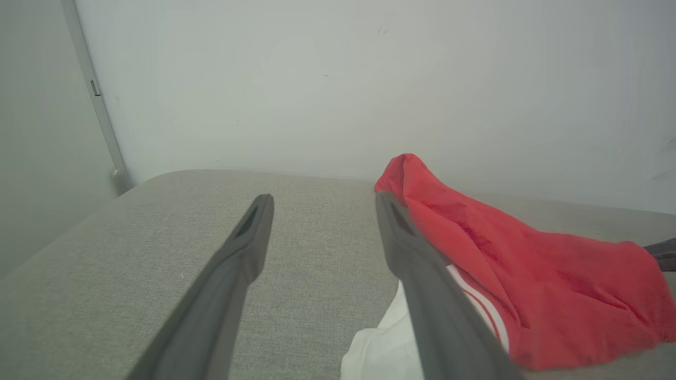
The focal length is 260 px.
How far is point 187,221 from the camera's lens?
329 mm

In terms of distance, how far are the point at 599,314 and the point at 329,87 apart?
53.8 cm

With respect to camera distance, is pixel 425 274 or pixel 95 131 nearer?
pixel 425 274

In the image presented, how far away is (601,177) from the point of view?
615 mm

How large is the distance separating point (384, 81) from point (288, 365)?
526 mm

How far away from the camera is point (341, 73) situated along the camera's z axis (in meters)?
0.55

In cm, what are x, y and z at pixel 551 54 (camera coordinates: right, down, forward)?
(44.1, -26.2, 50.5)

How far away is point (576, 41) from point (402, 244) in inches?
27.32

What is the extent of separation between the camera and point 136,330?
0.663 ft

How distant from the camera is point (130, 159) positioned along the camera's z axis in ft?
2.27

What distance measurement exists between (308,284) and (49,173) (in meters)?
0.64

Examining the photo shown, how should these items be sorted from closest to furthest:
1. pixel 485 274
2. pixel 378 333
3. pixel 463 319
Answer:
1. pixel 463 319
2. pixel 378 333
3. pixel 485 274

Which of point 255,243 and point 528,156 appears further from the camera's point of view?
point 528,156

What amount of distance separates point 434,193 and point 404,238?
265mm

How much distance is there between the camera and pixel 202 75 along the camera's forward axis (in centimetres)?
57.4

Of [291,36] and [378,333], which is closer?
[378,333]

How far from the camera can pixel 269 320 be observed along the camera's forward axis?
21.6 cm

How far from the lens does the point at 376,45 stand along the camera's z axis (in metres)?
0.52

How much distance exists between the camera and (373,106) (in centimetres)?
57.7

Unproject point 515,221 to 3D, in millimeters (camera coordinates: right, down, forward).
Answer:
(230, 50, 324)

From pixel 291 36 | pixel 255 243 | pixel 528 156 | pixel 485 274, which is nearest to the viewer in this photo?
pixel 255 243

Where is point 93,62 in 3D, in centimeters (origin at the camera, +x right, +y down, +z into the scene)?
(-56.5, -28.1, 57.3)

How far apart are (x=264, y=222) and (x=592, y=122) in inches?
30.74
